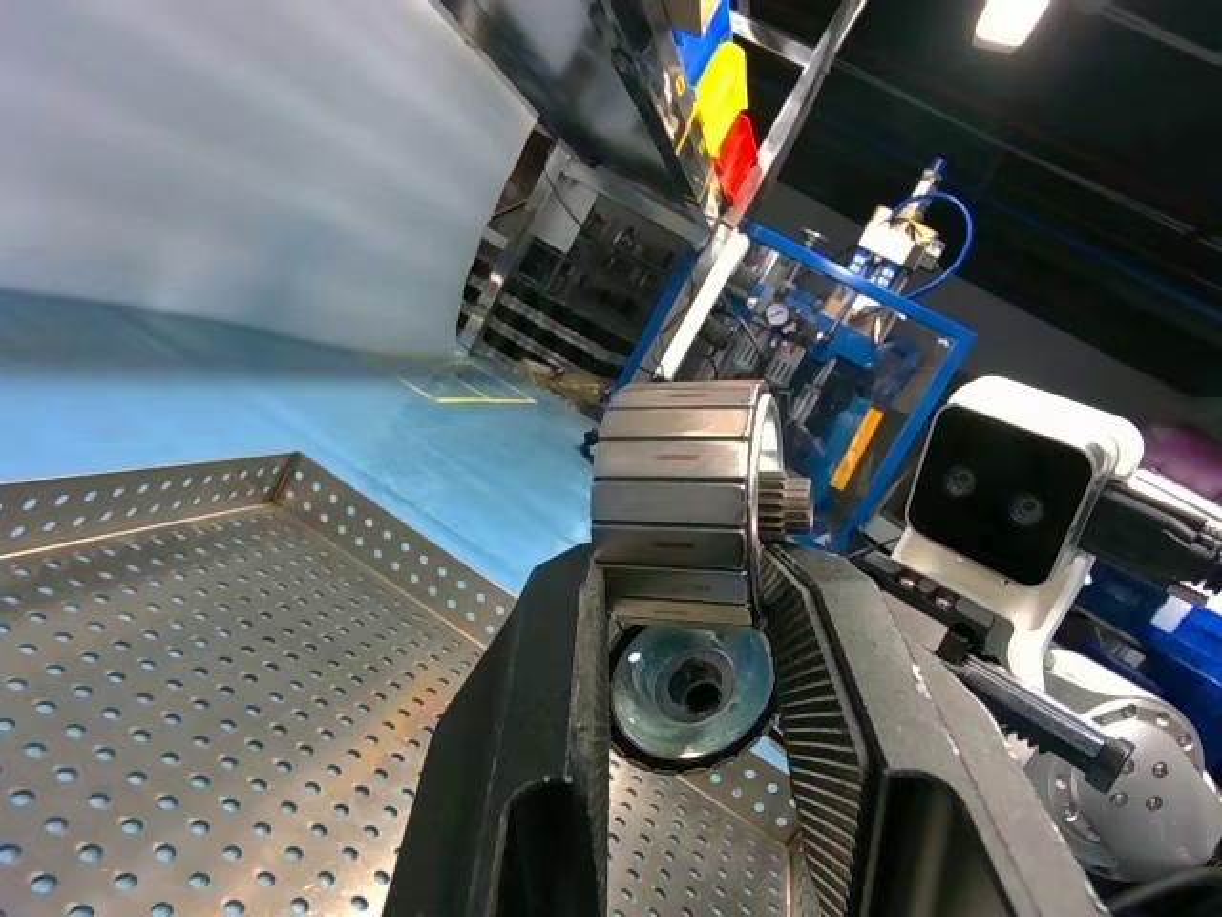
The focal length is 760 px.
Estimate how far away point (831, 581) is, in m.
0.086
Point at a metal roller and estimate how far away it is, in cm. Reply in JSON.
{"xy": [694, 488], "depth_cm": 9.5}
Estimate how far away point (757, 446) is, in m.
0.099
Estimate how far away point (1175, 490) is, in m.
0.188
